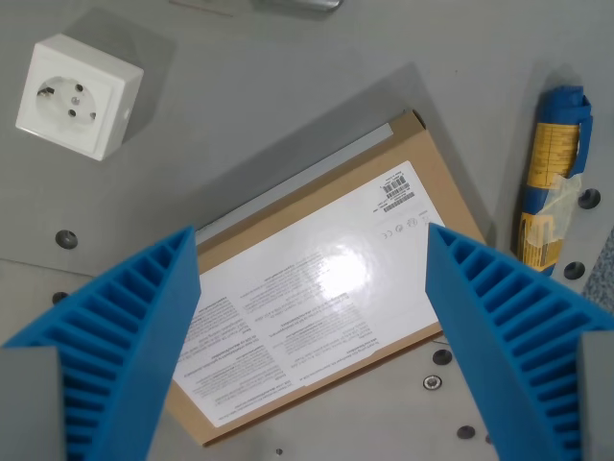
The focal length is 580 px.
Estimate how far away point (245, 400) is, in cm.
48.4
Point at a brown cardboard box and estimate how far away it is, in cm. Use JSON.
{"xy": [410, 143], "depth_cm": 39.3}
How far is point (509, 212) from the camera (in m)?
0.481
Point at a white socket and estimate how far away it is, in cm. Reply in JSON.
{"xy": [80, 93], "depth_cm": 40.6}
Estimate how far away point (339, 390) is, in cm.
55.8
